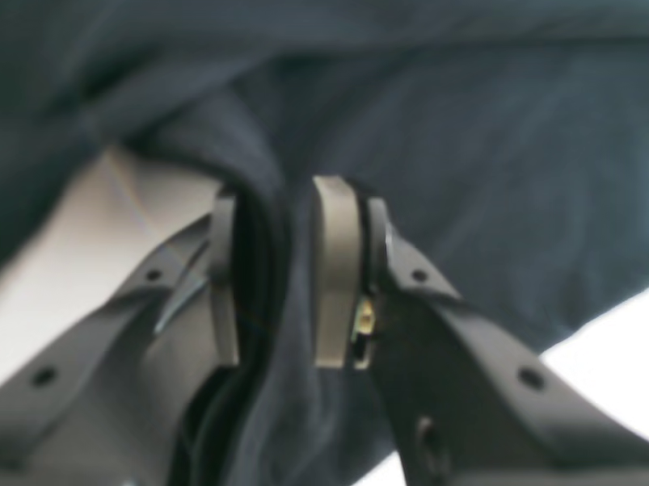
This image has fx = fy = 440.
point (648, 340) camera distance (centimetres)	21.1
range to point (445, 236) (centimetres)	17.7
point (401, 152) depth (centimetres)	17.0
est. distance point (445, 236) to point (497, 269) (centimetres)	2.7
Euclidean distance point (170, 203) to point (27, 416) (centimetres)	8.8
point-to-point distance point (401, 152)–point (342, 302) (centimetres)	9.2
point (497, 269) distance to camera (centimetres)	18.4
